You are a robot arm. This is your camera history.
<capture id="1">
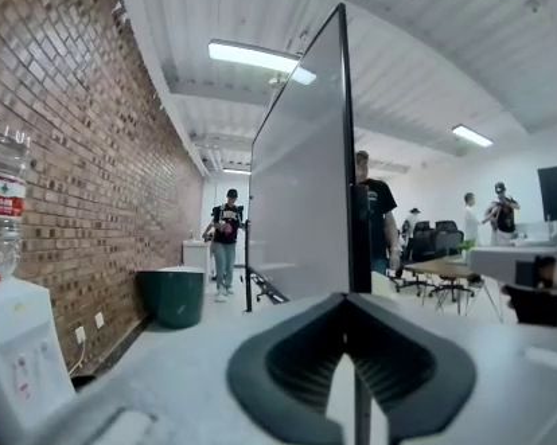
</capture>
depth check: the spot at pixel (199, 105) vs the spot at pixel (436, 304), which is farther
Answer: the spot at pixel (199, 105)
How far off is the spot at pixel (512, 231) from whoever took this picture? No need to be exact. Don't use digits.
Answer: five feet
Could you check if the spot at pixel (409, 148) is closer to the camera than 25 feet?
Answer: yes
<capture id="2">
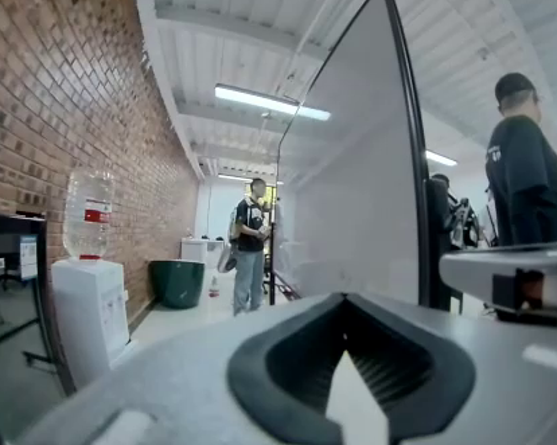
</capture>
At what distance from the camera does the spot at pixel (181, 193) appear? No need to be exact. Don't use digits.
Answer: ten feet
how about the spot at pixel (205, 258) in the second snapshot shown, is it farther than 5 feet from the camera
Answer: yes
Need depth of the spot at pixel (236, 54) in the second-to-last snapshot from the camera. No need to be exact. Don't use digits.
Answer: four feet
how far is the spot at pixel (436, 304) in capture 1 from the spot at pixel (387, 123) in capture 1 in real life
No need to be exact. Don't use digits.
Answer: nine feet
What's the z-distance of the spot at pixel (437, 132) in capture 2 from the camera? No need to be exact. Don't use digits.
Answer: seven feet
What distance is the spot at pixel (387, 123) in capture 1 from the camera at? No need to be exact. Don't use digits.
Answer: eight feet
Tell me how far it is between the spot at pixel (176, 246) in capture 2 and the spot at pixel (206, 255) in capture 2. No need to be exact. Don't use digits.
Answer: two feet
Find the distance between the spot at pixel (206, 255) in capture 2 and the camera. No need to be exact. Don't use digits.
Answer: twelve feet
